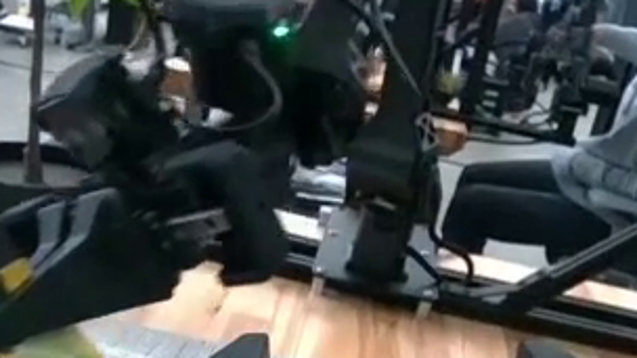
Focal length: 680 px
The spot at column 512, row 248 is at a depth of 179.6 cm.
The camera is separated from the spot at column 239, row 15 by 35.4 cm.
Ranking the spot at column 317, row 289 and the spot at column 143, row 153 by depth, the farther comes out as the spot at column 317, row 289.
